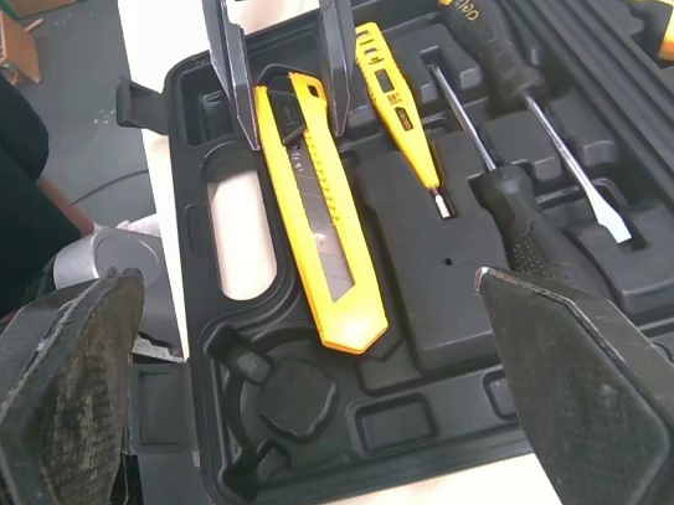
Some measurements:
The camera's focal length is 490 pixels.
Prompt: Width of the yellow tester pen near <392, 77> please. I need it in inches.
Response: 0.6 in

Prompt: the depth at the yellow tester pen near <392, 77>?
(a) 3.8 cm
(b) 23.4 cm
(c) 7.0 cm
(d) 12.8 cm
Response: b

